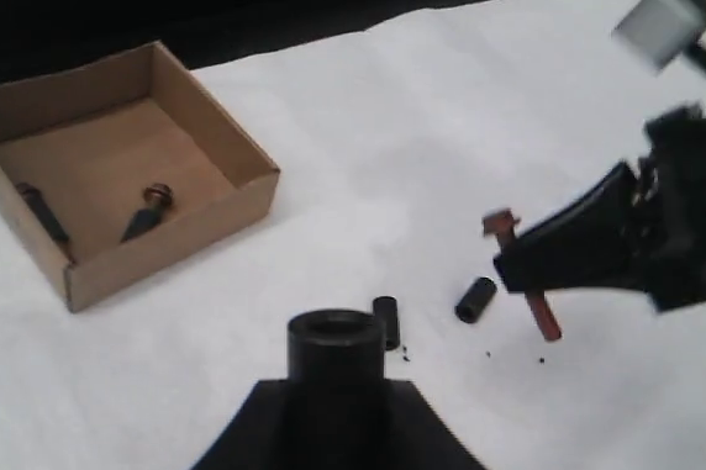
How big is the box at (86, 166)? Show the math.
Physical span ~ 15.0 cm
Edges: (0, 211), (215, 102)
Span in the image = sqrt((215 - 0)**2 + (211 - 102)**2) = 241 px
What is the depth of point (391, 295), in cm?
41.4
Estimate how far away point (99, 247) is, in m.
0.380
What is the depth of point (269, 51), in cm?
54.4
